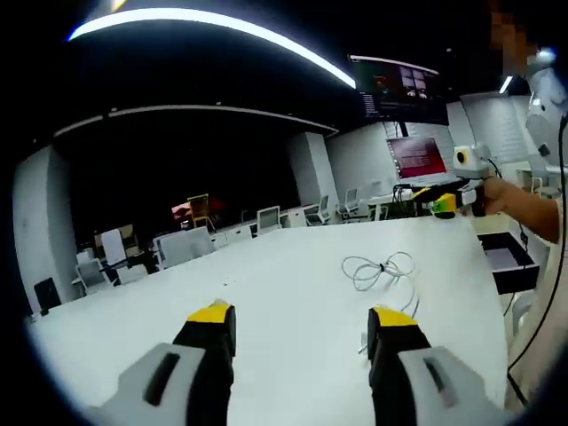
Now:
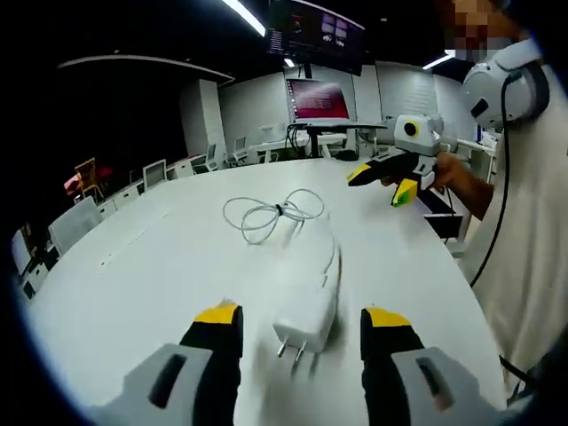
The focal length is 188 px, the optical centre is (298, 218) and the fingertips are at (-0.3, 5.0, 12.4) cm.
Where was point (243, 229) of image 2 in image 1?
[354, 279]
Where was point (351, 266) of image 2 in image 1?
[425, 310]
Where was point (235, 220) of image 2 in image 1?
[349, 272]
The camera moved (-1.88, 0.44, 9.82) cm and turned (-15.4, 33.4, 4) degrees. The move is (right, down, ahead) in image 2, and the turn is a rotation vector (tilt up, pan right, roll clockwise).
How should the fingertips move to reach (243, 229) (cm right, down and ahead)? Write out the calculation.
Same point in image 1: (354, 279)
Lens distortion: small
Corrected for the turn = (354, 279) rotated by (15.4, -33.4, -4) degrees = (243, 225)
Shift in y = 225 - 229 = -4 px, too small to triangulate
Estimated depth ~ 27.7 cm
Right of the camera ~ -8.3 cm
Down from the camera ~ 1.6 cm
Offset = (right, down, depth) - fingertips = (-8.3, 1.6, 27.7) - (-0.3, 5.0, 12.4) = (-8.0, -3.4, 15.3) cm
Between the fingers? no
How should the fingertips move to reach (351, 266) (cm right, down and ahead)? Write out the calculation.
Same point in image 1: (425, 310)
Lens distortion: too large to triangulate
Estimated depth ~ 19.1 cm
Right of the camera ~ 5.7 cm
Down from the camera ~ 5.1 cm
Offset = (right, down, depth) - fingertips = (5.7, 5.1, 19.1) - (-0.3, 5.0, 12.4) = (6.0, 0.1, 6.7) cm
Between the fingers? no
